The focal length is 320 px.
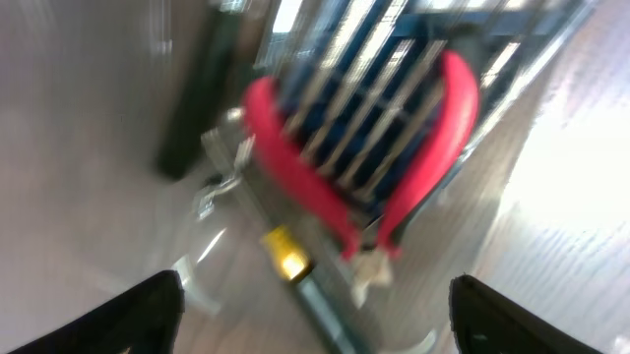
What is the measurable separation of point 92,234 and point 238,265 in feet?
0.328

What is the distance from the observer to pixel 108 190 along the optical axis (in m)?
0.186

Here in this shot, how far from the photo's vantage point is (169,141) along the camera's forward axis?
166mm

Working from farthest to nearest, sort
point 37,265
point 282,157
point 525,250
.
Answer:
point 37,265, point 525,250, point 282,157

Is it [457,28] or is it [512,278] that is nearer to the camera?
[457,28]

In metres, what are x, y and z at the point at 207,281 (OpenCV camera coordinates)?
(-0.066, 0.063, 0.192)

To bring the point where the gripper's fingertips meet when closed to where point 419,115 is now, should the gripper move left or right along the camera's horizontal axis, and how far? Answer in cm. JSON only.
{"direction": "right", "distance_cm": 4.3}

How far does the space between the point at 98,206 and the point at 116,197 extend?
1.7 cm

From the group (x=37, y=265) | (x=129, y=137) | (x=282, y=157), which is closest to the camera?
(x=282, y=157)

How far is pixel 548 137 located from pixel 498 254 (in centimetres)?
5.7

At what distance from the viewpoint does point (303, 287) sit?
0.150 m

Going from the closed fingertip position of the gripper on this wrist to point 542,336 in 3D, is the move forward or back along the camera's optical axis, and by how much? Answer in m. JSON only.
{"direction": "back", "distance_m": 0.036}

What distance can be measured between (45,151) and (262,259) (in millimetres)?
144

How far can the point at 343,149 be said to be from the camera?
143 mm

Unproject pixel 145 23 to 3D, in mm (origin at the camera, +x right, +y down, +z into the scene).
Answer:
(-81, -72, 148)

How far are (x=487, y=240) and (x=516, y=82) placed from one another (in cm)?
7.1

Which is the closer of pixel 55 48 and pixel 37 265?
pixel 55 48

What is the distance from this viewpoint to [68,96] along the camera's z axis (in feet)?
0.562

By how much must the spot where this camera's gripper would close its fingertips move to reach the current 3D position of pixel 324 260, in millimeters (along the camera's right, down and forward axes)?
(5, 10, 75)

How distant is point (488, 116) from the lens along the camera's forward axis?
0.130 metres

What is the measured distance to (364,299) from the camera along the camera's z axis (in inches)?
6.82

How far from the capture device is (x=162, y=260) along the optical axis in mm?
194

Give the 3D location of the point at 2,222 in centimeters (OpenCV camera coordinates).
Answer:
(-21.3, 3.1, 21.5)

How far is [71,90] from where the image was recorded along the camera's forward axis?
17.0cm

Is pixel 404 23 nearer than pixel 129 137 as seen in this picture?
Yes

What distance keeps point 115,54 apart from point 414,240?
17.4 centimetres

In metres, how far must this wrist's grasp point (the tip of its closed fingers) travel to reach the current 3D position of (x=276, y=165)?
0.045
